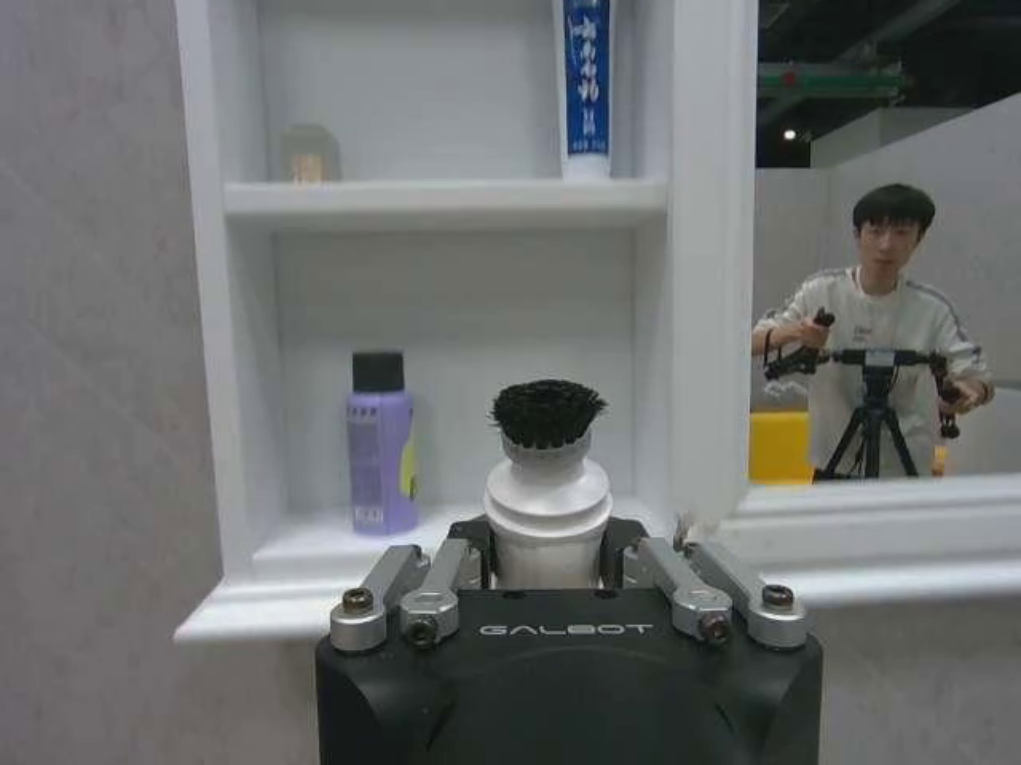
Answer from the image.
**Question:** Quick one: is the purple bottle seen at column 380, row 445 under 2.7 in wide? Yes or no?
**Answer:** Yes.

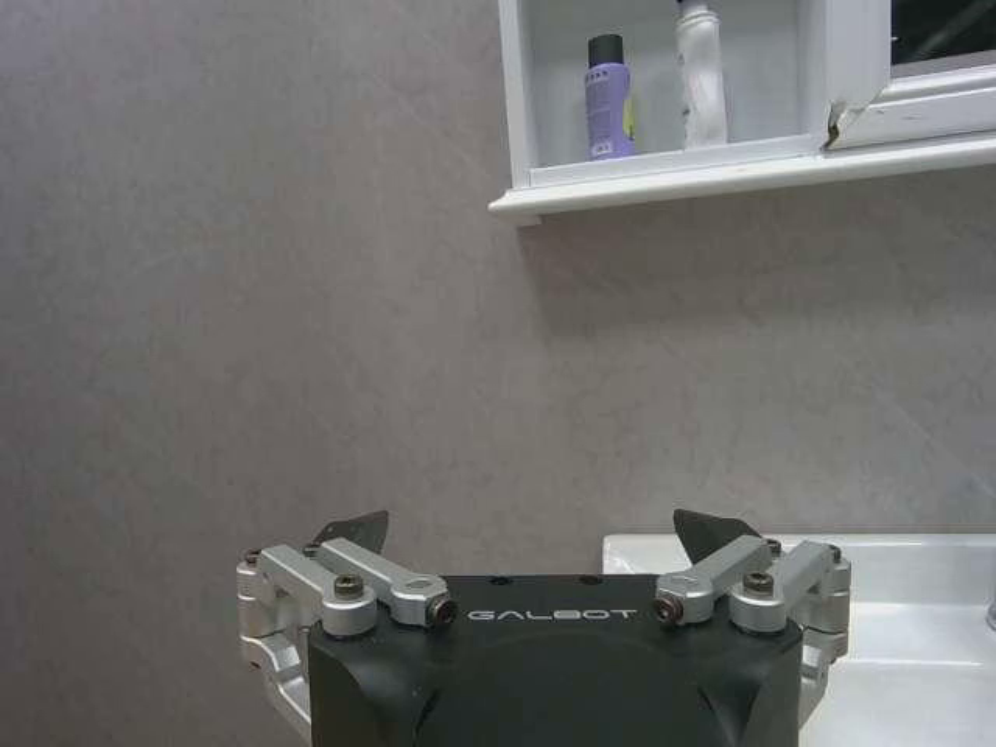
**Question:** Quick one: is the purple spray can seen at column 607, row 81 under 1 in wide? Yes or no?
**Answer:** No.

